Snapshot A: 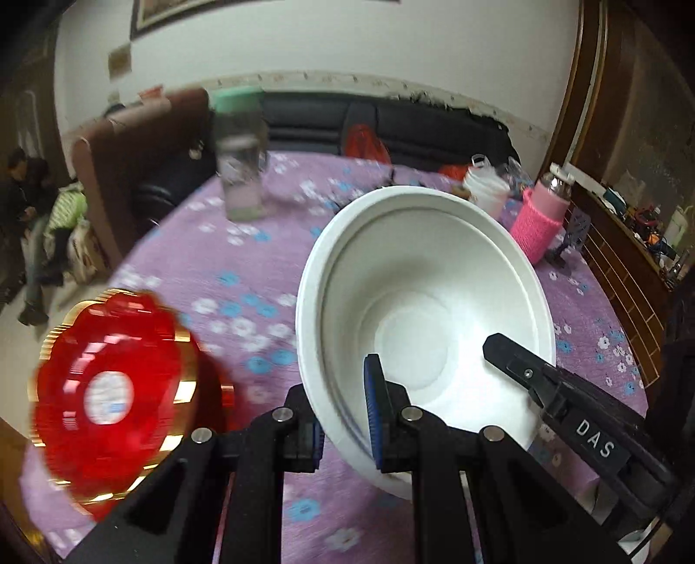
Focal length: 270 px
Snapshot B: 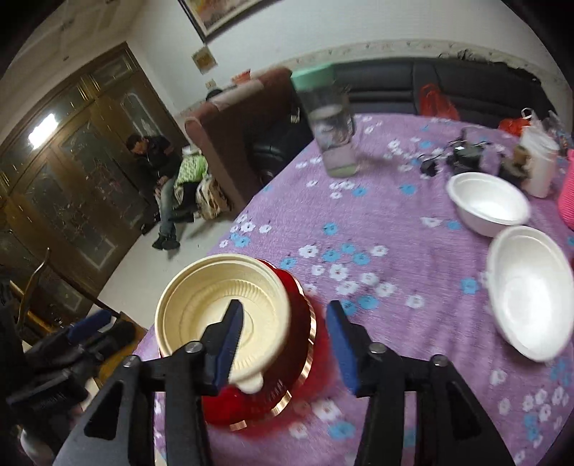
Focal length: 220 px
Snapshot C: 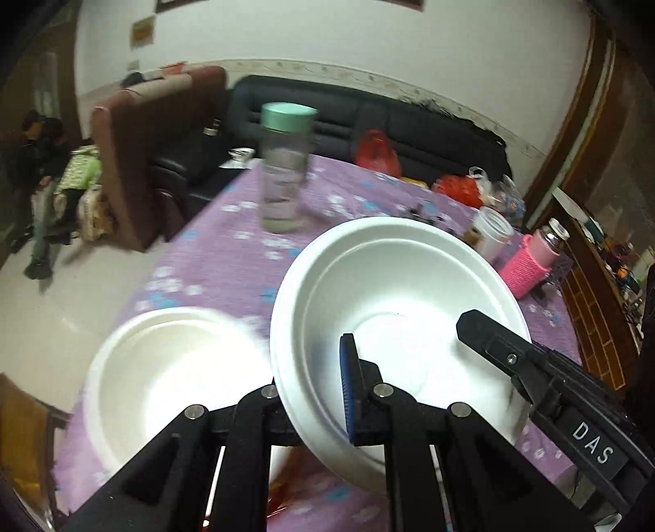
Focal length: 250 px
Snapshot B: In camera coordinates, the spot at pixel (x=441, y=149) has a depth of 12.9 inches.
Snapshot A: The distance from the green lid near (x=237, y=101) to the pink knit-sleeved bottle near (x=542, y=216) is 18.7 inches.
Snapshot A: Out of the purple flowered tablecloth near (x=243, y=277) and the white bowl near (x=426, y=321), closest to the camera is the white bowl.
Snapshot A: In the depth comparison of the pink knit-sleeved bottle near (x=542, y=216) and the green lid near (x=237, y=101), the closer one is the green lid.
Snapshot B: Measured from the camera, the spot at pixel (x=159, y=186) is 76.2 inches away.
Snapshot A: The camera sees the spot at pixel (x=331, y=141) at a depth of 48.8 inches.
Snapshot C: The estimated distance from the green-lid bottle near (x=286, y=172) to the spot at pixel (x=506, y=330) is 13.0 inches.
